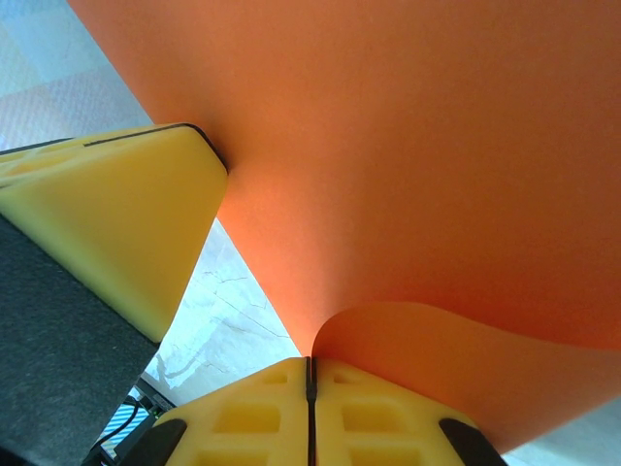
Q: Pick the farther one: the surface at x=519, y=51 or the surface at x=183, y=420.
A: the surface at x=183, y=420
Q: Say the depth of the surface at x=96, y=296. A rough figure will do.
A: 6 cm
Q: Less than 12 cm between the lens and the surface at x=79, y=171? Write 1 for yes and 0 for no.
A: 1
